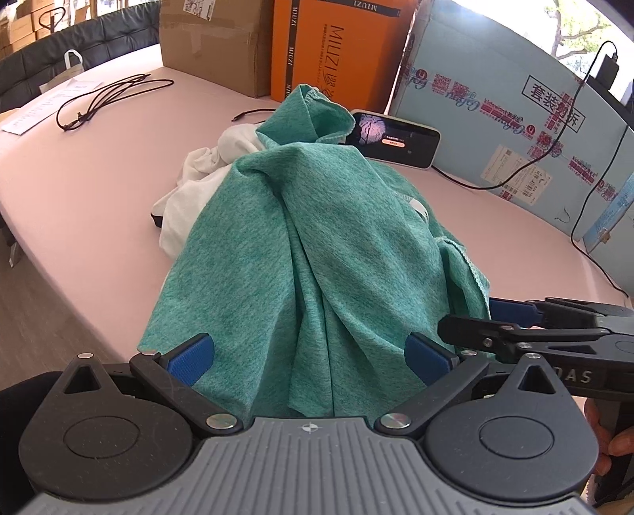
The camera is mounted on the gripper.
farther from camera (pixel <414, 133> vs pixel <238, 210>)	pixel <414, 133>
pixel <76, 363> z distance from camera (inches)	2.9
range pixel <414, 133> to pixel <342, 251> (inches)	13.3
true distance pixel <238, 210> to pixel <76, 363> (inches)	4.4
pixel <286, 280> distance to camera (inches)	6.1
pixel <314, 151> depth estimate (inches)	6.0
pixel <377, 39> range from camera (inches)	12.7
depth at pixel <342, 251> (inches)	6.1
